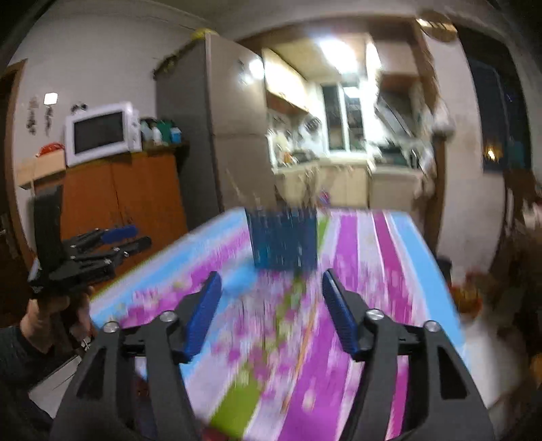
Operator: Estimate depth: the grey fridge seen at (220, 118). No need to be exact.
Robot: ~100 centimetres.
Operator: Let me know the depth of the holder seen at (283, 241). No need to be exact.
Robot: ~40 centimetres.
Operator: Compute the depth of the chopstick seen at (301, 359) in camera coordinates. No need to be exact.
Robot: ~24 centimetres.
